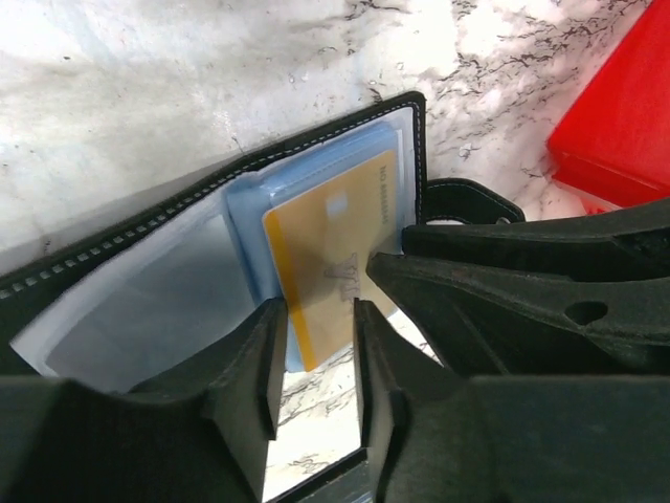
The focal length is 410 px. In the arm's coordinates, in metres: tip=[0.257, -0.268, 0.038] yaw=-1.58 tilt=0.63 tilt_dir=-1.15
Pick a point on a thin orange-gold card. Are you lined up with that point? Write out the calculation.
Thin orange-gold card: pixel (325, 233)
Where the gripper would land if it went straight down: (309, 296)
Gap right in the image ~ 0.008 m
Gap up in the image ~ 0.025 m
Image right, in the arm's axes = (cos(yaw), sin(yaw)) = (cos(-1.58), sin(-1.58)) = (-0.009, -1.000)
Image up, in the arm's axes = (-sin(yaw), cos(yaw)) = (1.000, -0.009)
Move = gap right * image right + gap up * image up = 0.008 * (-0.009, -1.000) + 0.025 * (1.000, -0.009) = (0.025, -0.008) m
New position = tip + move = (0.257, -0.268) + (0.025, -0.008) = (0.282, -0.276) m
Distance to move = sqrt(0.025**2 + (-0.008)**2) = 0.026 m
Lined up (within 0.02 m)? 0.026 >= 0.02, so no
